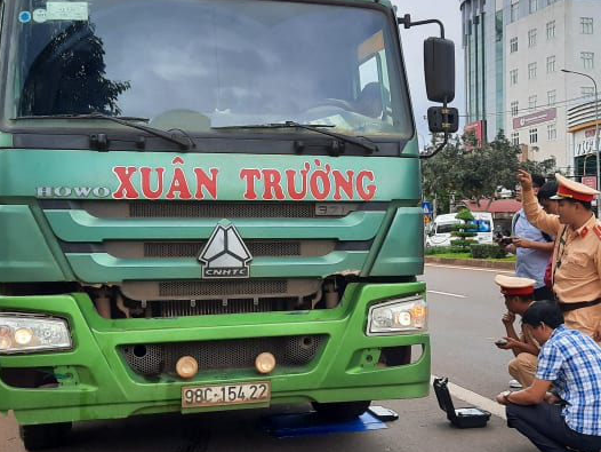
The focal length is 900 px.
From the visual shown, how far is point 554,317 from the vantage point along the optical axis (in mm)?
4973

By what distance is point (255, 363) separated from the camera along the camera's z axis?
4.83 m

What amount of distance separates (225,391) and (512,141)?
226 feet

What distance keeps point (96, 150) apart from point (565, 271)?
291 cm

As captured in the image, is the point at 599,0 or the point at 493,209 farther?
the point at 599,0

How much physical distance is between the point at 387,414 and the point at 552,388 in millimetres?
1365

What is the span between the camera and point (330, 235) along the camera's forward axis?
4.94 metres

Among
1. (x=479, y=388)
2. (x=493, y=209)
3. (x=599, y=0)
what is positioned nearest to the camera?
(x=479, y=388)

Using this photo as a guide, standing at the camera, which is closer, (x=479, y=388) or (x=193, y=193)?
(x=193, y=193)

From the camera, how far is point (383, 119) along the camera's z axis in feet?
17.4

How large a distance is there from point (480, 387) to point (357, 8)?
11.7 feet

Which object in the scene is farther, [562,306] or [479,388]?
[479,388]

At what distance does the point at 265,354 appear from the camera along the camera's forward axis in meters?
4.82

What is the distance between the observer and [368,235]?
502cm

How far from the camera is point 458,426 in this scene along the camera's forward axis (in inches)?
237

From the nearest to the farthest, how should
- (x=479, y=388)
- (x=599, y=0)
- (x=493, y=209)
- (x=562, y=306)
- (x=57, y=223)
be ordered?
(x=57, y=223), (x=562, y=306), (x=479, y=388), (x=493, y=209), (x=599, y=0)

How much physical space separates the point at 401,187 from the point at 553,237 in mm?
2284

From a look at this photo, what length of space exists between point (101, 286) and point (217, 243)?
2.13 ft

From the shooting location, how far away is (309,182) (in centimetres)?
492

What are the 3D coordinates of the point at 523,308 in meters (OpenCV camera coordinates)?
(1.59, 0.58, 6.33)

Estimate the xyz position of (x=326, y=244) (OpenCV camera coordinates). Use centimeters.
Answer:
(14, 10, 498)

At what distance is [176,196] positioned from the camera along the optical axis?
469 centimetres

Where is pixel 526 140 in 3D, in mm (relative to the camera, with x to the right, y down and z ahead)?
(18617, -7039, 74258)
